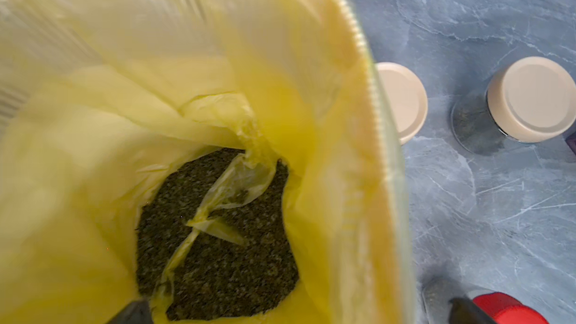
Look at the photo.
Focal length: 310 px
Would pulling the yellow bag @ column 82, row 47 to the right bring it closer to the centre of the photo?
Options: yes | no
yes
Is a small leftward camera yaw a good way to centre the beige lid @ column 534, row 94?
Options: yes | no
no
